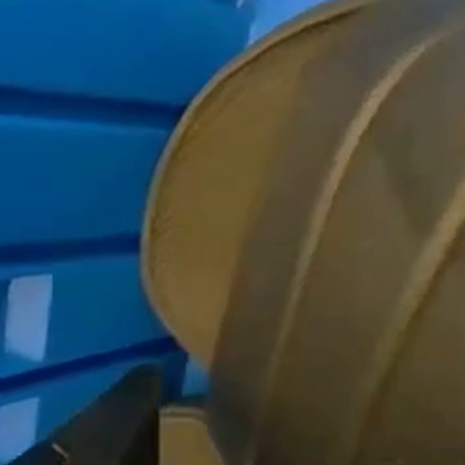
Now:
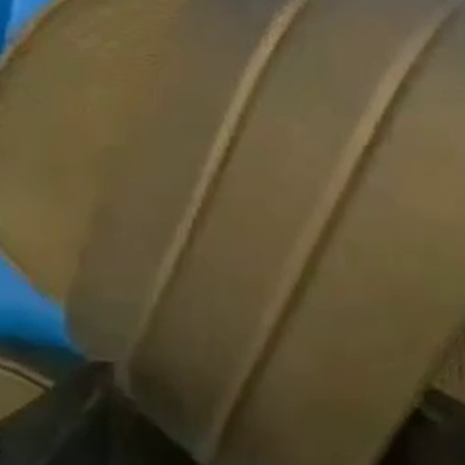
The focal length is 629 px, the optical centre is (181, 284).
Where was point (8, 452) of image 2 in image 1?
on the gripper
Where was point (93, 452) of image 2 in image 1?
on the gripper
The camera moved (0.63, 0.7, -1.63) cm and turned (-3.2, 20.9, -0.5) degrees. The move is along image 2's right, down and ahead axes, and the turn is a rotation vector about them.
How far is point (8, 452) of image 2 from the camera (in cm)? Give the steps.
Match in image 1: it moves with the camera, so can't triangulate
Estimated depth ≈ 7.0 cm
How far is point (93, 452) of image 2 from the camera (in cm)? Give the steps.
Match in image 1: it moves with the camera, so can't triangulate
Estimated depth ≈ 7.1 cm
